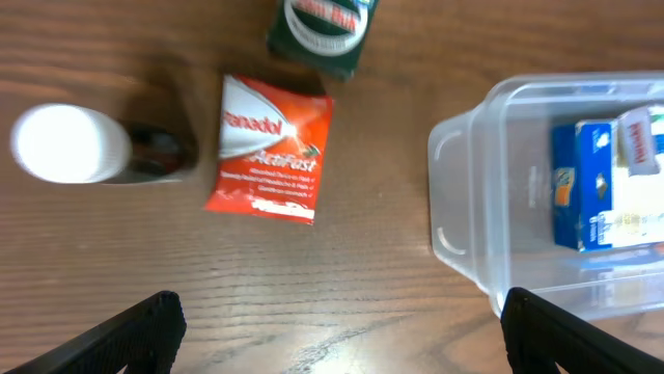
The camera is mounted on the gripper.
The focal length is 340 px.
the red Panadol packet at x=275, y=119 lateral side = left
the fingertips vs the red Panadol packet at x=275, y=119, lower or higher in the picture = lower
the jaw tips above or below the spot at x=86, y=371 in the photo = above
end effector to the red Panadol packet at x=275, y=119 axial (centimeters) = 13
